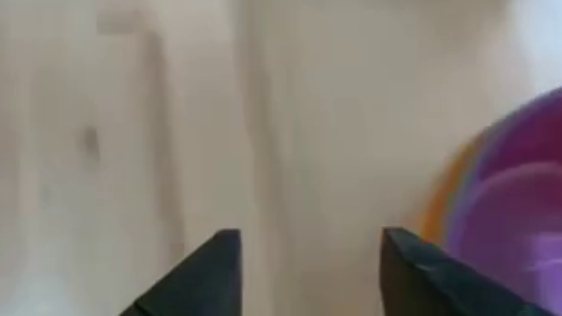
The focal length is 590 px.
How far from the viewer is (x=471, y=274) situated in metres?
0.087

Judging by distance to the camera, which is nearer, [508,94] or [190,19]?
[508,94]

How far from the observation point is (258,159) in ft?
1.179

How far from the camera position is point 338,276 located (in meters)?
0.199

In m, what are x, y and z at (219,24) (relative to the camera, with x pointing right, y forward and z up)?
(-0.039, 0.380, 0.084)

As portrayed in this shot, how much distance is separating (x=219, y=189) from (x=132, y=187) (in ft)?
0.165

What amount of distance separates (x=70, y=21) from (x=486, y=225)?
0.280m

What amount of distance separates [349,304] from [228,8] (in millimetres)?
242

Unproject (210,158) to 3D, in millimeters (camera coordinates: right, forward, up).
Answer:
(-42, 355, 0)

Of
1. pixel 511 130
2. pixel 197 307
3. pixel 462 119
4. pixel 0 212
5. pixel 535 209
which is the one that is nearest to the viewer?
pixel 197 307

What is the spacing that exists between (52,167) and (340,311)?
0.689ft

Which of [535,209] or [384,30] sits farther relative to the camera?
[384,30]

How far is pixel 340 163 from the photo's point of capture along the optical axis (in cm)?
21.0

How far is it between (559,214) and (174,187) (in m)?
0.214

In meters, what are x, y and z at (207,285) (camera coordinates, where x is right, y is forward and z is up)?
(-0.010, 0.081, -0.017)

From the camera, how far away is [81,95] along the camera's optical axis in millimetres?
352

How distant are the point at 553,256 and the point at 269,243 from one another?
18.0cm

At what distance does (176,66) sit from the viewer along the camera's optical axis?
0.367 meters

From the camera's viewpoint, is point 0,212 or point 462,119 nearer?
point 462,119

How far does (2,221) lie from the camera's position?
12.76 inches

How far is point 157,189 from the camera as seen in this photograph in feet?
1.130

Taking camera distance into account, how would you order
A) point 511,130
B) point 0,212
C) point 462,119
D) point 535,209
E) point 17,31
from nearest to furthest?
point 511,130
point 535,209
point 462,119
point 0,212
point 17,31

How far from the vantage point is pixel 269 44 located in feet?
0.716
